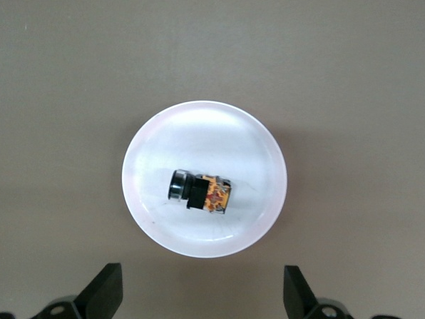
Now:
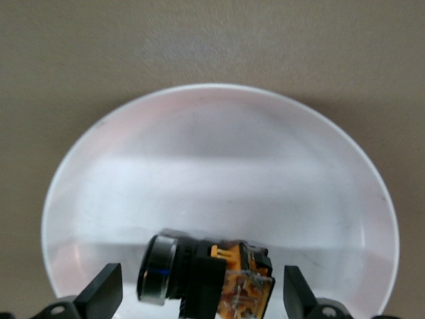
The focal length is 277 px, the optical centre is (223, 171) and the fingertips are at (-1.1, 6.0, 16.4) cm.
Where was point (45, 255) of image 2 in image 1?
[122, 179]
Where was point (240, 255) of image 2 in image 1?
[216, 179]
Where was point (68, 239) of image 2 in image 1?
[131, 173]
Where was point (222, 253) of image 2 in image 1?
[208, 178]
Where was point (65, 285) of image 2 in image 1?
[128, 196]
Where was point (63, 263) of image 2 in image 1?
[128, 185]
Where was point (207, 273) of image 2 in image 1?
[200, 184]
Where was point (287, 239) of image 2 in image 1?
[240, 177]
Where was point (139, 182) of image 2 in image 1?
[168, 145]
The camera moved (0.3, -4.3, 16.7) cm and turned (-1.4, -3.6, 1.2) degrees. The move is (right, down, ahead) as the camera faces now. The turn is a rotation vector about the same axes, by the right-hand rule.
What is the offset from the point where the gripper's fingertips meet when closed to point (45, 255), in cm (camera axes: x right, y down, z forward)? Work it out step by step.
Same point in image 1: (122, 179)
Lens distortion: small
Corrected for the turn = (122, 179) rotated by (1.4, 3.6, -1.2) degrees = (141, 174)
Disparity in x = 141 - 45 = 96 px
Pixels from centre = 141 - 223 = -82 px
Depth = (focal length * move right - pixels from centre * move ahead) / disparity = (277 * 0.3 - (-82) * 16.7) / 96 = (83.1 - (-1369.4)) / 96 = 1452.5 / 96 = 15.1 cm
Right of the camera = (x - centre x) * depth / focal length = (45 - 223) * 15.1 / 277 = -9.7 cm
Down from the camera = (y - centre y) * depth / focal length = (255 - 171) * 15.1 / 277 = 4.6 cm
From the fingertips = (right, down, depth) - fingertips = (-9.7, 4.6, 15.1) - (-1.1, 6.0, 16.4) = (-8.6, -1.4, -1.3) cm
If I closed now, would that point be between the fingertips? no
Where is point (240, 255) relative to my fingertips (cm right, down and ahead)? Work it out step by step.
Same point in image 1: (216, 179)
Lens distortion: small
Corrected for the turn = (216, 179) rotated by (1.4, 3.6, -1.2) degrees = (234, 172)
Disparity in y = 172 - 255 = -83 px
Pixels from centre = 172 - 171 = 1 px
Depth = (focal length * move down - pixels from centre * move ahead) / disparity = (277 * (-4.3) - 1 * 16.7) / (-83) = (-1191.1 - 16.7) / (-83) = -1207.8 / (-83) = 14.6 cm
Right of the camera = (x - centre x) * depth / focal length = (240 - 223) * 14.6 / 277 = 0.9 cm
Down from the camera = (y - centre y) * depth / focal length = (255 - 171) * 14.6 / 277 = 4.4 cm
From the fingertips = (right, down, depth) - fingertips = (0.9, 4.4, 14.6) - (-1.1, 6.0, 16.4) = (2.0, -1.6, -1.8) cm
If I closed now, would that point be between the fingertips? maybe
